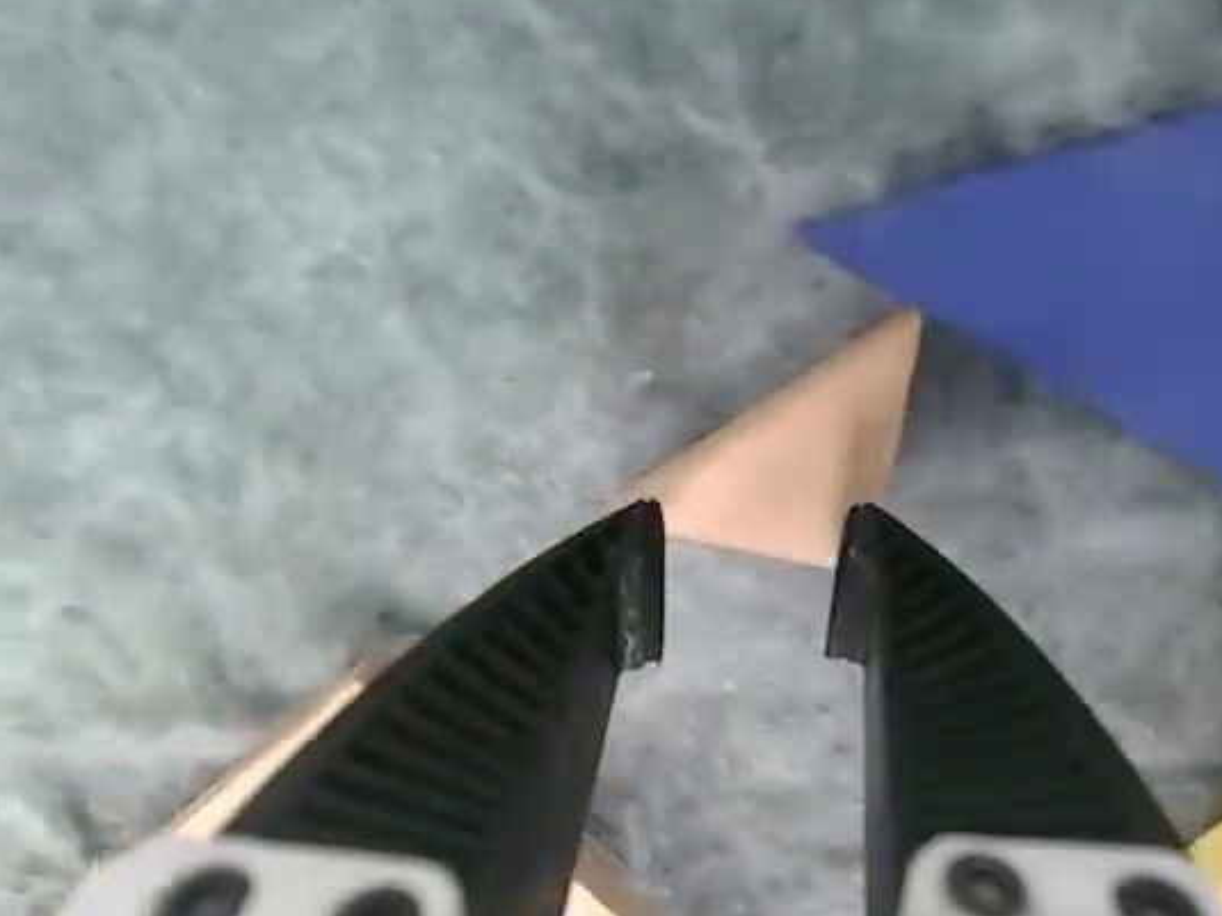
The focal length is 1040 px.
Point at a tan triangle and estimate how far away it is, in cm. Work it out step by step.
Location: (768, 487)
Edges: (765, 400), (841, 517)
Size in pixels = √((841 − 765)² + (517 − 400)²) = 140 px
Actual size ≈ 1.7 cm
Distance from the camera = focal length × actual size ÷ size in pixels = 1040 × 1.7 ÷ 140 = 12.6 cm
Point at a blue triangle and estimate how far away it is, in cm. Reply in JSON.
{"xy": [1108, 261], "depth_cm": 11.3}
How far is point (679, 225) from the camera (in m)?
0.13
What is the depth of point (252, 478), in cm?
14.7
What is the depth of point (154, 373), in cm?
14.4
